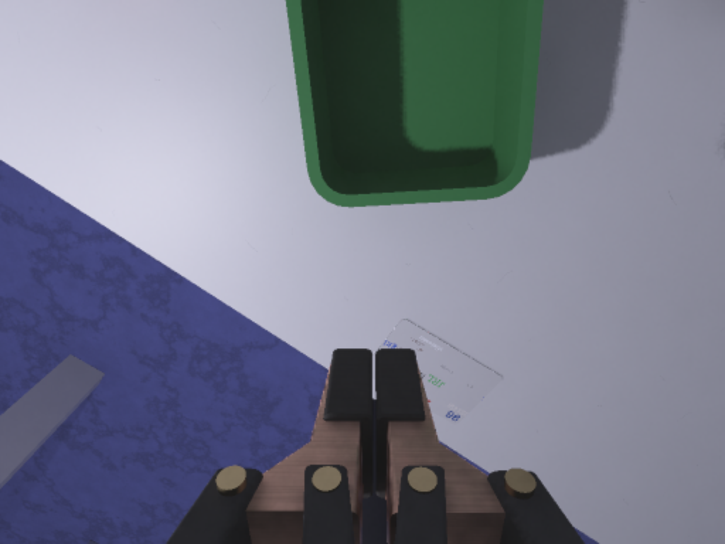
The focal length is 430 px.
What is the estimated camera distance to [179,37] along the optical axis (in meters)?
0.228

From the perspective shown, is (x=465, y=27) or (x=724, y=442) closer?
(x=465, y=27)

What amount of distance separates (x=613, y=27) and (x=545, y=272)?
13.4cm

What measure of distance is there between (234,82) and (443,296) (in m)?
0.177

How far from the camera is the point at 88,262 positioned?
51.22 inches

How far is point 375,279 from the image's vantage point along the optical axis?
28.0 cm

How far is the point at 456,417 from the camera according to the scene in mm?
322

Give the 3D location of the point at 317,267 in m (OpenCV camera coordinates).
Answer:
(-0.029, -0.003, 0.279)

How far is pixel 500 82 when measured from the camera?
21.6 centimetres

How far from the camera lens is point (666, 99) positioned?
227mm

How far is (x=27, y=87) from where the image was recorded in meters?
0.243

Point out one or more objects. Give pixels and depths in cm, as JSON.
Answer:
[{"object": "card", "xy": [443, 371], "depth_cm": 30.6}, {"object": "bin", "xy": [415, 97], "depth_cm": 23.1}]

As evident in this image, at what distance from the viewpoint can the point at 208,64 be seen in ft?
0.764

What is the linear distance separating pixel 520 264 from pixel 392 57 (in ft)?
0.465

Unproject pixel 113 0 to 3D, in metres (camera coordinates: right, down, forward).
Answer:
(-0.128, -0.139, 0.223)

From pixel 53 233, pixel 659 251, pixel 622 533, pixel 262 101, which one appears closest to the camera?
pixel 262 101

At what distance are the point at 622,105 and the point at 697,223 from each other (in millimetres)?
86

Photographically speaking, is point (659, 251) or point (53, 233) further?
point (53, 233)
